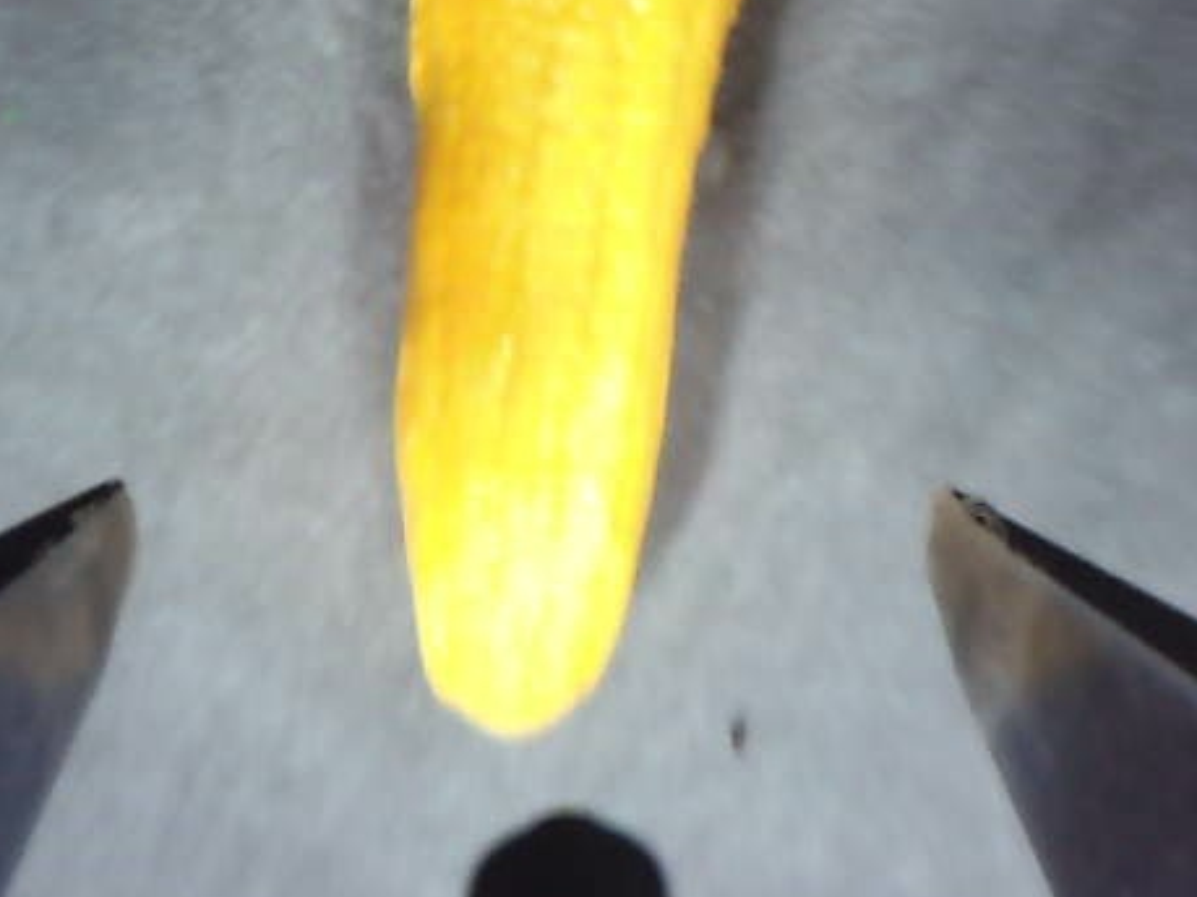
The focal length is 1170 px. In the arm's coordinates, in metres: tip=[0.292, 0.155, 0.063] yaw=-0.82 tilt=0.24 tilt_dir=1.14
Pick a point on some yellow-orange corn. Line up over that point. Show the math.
Yellow-orange corn: at (556, 228)
Going straight down, the gripper lands at: (564, 468)
Offset right in the image ~ -0.002 m
Offset up in the image ~ 0.032 m
Image right, in the arm's axes = (cos(yaw), sin(yaw)) = (cos(-0.82), sin(-0.82)) = (0.682, -0.731)
Image up, in the arm's axes = (-sin(yaw), cos(yaw)) = (0.731, 0.682)
Move = offset right * image right + offset up * image up = -0.002 * (0.682, -0.731) + 0.032 * (0.731, 0.682) = (0.022, 0.023) m
Target = tip + move = (0.292, 0.155) + (0.022, 0.023) = (0.314, 0.178) m
Distance to move = sqrt(0.022**2 + 0.023**2) = 0.032 m
Already lined up (within 0.02 m)? 0.032 >= 0.02, so no
